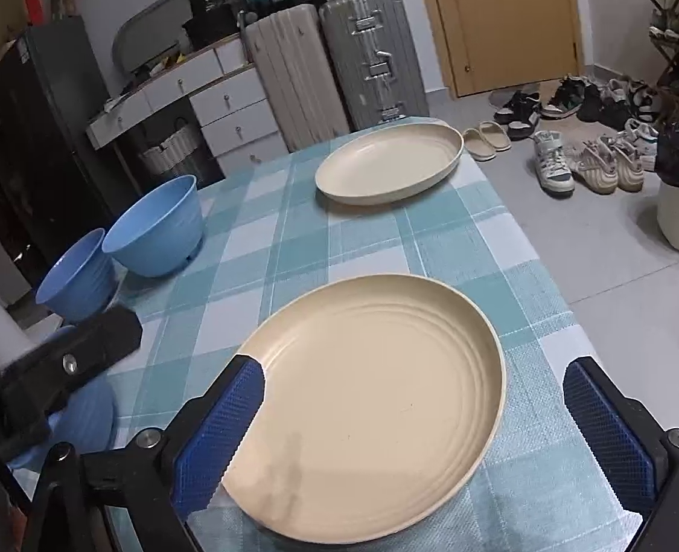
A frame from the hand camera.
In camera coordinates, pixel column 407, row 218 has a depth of 38 cm.
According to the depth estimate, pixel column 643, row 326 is 58 cm from the camera.
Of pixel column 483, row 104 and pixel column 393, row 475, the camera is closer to pixel column 393, row 475.
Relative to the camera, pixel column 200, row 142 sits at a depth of 168 cm.
